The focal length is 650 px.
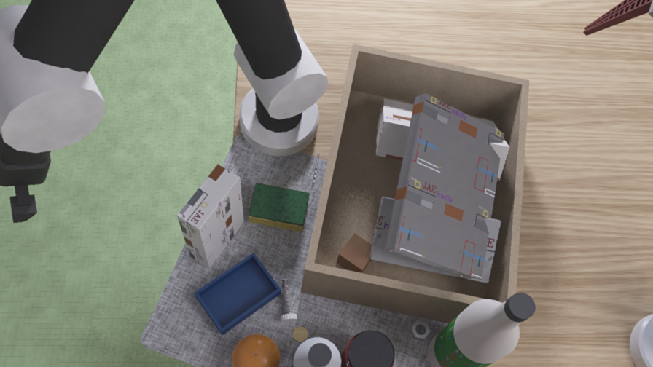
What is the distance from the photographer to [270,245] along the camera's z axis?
41.08 inches

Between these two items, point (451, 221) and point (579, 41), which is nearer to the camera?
point (451, 221)

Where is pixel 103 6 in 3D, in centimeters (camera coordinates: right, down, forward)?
(-21.2, -16.8, 61.3)

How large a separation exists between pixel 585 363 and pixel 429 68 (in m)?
0.53

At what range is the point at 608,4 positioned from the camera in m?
1.32

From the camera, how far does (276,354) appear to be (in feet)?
3.02

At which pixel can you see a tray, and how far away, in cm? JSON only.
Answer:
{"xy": [237, 293], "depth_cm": 100.2}

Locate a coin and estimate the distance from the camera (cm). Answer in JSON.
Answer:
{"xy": [300, 333], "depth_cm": 98.5}

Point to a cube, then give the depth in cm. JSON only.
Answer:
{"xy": [355, 254], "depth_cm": 100.0}

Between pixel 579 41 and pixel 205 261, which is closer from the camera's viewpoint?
pixel 205 261

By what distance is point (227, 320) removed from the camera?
984 mm

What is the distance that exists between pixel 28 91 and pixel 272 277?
19.26 inches

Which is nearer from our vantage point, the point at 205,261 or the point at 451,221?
the point at 451,221

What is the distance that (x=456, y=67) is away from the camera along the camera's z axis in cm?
107.6

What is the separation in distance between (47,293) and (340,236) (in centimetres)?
114.0

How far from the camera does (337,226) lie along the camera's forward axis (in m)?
1.06

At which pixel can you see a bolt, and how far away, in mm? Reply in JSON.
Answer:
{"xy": [287, 304], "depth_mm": 989}

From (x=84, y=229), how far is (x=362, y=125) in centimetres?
111.9

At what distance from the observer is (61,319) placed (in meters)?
1.80

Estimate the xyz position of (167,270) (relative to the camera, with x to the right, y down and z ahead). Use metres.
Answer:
(-0.463, 0.253, 1.883)

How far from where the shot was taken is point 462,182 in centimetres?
94.6
